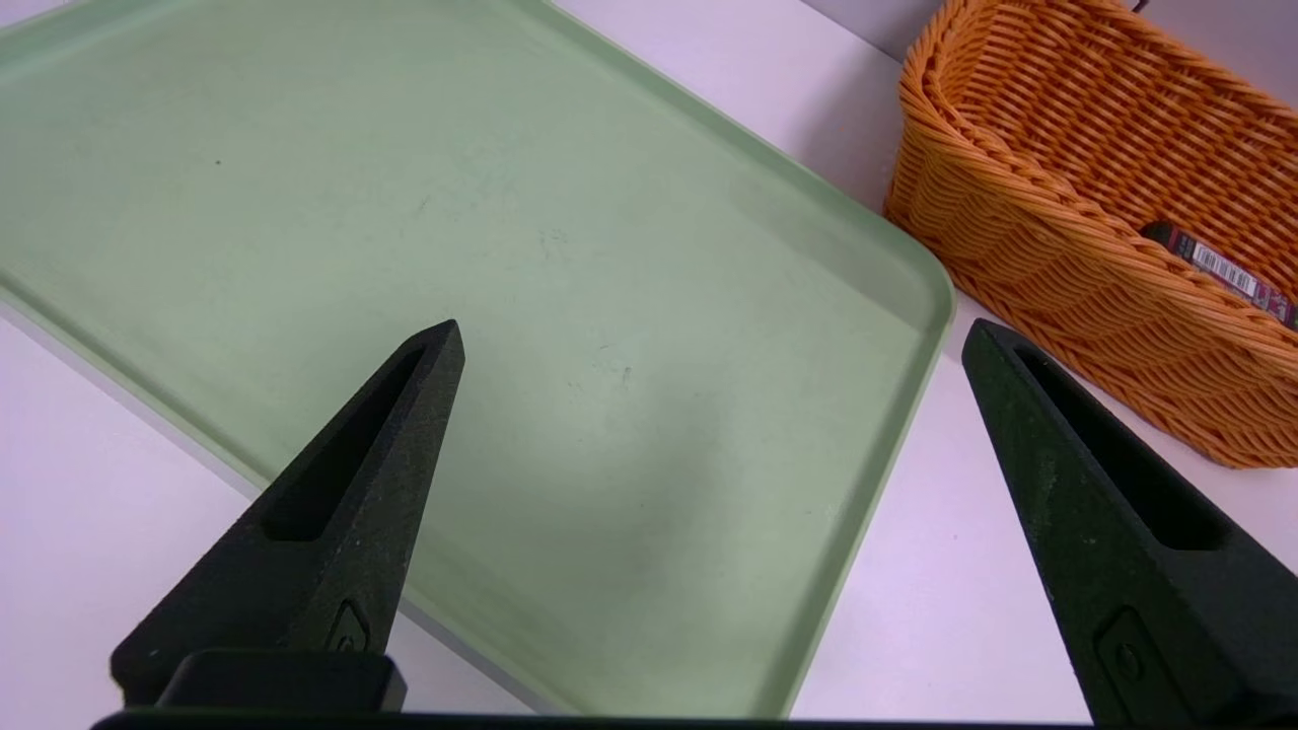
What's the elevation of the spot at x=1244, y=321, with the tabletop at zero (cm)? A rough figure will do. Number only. 9
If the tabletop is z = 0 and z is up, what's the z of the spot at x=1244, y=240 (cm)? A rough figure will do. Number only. 3
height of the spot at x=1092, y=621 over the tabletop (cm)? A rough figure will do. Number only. 16
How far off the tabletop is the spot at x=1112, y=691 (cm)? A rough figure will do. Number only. 16
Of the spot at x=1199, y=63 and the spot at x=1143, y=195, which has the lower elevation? spot at x=1143, y=195
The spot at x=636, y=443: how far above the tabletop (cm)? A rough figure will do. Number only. 0
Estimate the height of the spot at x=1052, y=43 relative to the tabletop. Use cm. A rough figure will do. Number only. 6
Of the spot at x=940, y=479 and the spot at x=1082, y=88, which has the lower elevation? spot at x=940, y=479
